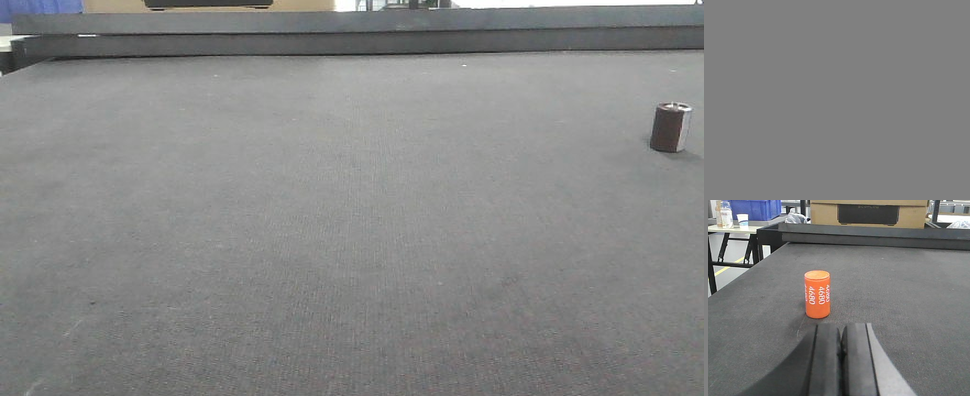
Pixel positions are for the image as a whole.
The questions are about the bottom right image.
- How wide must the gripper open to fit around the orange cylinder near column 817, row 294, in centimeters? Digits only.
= 4.5
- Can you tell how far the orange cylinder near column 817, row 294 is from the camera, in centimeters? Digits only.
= 41.6
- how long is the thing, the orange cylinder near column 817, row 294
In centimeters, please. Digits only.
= 8.9
